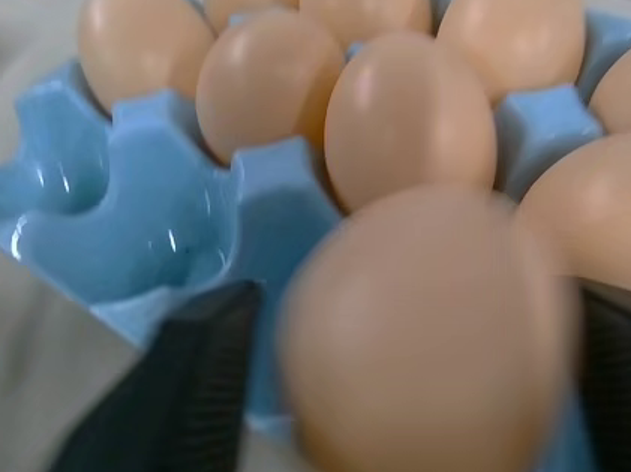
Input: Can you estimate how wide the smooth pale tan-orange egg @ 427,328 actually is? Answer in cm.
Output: 4.4
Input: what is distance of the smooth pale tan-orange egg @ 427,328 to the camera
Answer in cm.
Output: 7.5
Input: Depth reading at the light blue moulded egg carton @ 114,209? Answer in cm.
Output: 14.9
